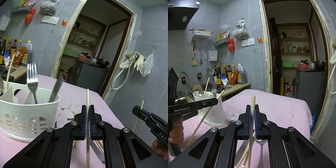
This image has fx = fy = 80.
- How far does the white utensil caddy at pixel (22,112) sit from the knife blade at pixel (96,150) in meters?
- 0.214 m
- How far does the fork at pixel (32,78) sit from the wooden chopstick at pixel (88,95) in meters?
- 0.125 m
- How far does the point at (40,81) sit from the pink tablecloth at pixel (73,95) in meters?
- 0.210 m
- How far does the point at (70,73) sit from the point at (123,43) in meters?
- 1.257 m
